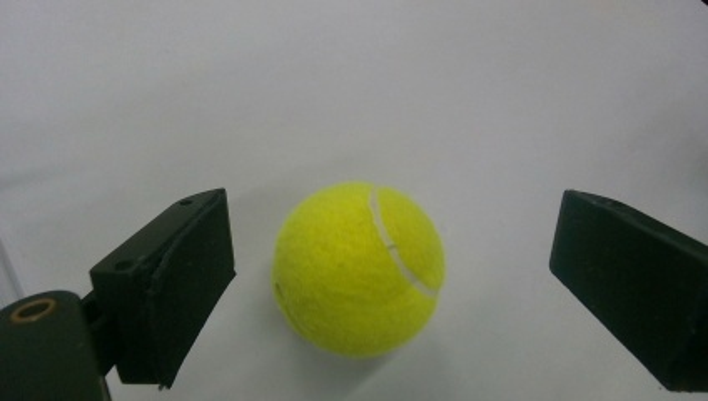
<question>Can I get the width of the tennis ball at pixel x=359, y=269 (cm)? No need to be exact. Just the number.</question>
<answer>6</answer>
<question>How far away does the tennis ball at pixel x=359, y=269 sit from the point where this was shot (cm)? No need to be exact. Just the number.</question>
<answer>11</answer>
